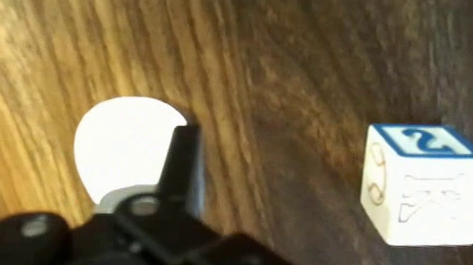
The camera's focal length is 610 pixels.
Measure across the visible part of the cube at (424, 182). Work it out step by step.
Physical span ~ 4.1 cm
Edge pixels: (421, 245), (427, 125)
Span in the image = sqrt((427 - 421)**2 + (245 - 125)**2) = 120 px
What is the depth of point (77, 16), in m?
0.191
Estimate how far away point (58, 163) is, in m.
0.204
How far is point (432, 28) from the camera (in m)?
0.206
